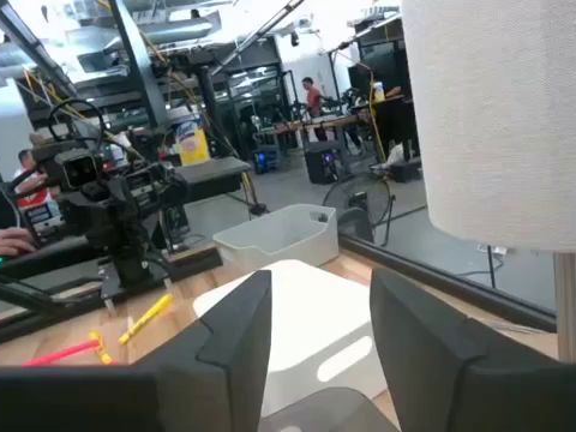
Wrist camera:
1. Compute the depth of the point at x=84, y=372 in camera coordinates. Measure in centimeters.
About 3 centimeters.
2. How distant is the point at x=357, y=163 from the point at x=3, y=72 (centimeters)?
About 466 centimeters.
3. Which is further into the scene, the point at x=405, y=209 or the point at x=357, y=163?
The point at x=357, y=163.
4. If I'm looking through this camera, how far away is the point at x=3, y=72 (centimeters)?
About 480 centimeters.
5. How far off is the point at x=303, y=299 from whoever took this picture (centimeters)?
About 39 centimeters.
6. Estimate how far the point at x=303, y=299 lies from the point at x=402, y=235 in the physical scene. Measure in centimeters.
About 284 centimeters.
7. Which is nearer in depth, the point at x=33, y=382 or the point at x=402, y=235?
The point at x=33, y=382.
